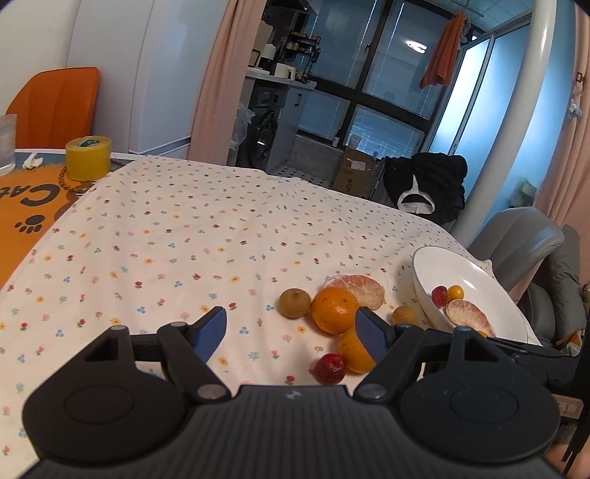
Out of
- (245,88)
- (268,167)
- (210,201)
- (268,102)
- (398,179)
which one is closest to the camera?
(210,201)

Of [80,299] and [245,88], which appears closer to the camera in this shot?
[80,299]

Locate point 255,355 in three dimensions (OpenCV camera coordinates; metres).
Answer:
(-0.028, 0.082, 0.194)

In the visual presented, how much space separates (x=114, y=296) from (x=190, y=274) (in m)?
0.075

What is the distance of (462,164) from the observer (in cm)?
114.2

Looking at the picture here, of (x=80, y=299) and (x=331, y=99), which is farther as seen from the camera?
(x=331, y=99)

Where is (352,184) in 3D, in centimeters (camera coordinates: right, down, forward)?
(54.6, -56.9, 244.2)

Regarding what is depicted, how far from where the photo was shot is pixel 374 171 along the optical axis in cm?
235.5

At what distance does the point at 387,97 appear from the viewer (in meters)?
2.293

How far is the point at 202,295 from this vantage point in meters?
0.225

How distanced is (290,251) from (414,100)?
266.8 centimetres

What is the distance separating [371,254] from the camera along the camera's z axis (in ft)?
1.211

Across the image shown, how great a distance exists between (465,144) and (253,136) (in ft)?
4.669

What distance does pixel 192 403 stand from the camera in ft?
0.185

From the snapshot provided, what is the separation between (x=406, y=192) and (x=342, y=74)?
188.9cm

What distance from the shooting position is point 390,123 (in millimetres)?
2426

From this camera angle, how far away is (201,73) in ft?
2.906

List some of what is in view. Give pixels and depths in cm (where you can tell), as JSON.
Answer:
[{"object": "yellow tape roll", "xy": [89, 157], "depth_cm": 30.1}, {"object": "orange chair", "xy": [55, 107]}]
